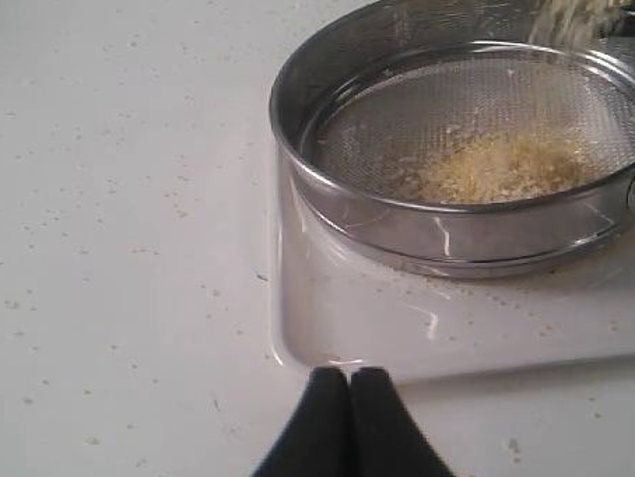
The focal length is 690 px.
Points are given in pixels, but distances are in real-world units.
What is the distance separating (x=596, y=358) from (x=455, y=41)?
23.9 centimetres

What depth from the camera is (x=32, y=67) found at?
516mm

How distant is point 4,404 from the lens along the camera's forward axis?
0.292m

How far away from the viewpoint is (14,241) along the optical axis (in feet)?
1.217

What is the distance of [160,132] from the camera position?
43.7cm

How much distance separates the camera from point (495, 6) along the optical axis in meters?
0.419

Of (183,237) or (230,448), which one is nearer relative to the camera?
(230,448)

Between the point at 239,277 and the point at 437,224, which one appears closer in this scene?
the point at 437,224

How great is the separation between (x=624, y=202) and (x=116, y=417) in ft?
0.748

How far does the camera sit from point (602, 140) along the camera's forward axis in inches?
14.46

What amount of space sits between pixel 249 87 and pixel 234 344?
22.1cm

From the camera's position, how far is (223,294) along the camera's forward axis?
1.073 feet

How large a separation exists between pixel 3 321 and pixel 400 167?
0.690 feet

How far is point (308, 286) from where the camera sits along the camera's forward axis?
0.324 m

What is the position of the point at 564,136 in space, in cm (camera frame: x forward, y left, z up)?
(37.6, -13.6, 5.6)

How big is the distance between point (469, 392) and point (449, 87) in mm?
218

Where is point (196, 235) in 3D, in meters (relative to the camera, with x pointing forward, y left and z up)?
(0.360, 0.063, 0.001)

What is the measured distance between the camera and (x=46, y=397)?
29.3 cm

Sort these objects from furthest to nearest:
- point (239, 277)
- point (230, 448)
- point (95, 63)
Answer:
point (95, 63), point (239, 277), point (230, 448)

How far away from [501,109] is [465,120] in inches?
0.93

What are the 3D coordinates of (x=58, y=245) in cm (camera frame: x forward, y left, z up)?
(36.5, 13.5, -0.4)

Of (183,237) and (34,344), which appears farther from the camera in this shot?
(183,237)

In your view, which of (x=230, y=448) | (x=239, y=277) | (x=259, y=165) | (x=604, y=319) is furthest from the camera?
(x=259, y=165)
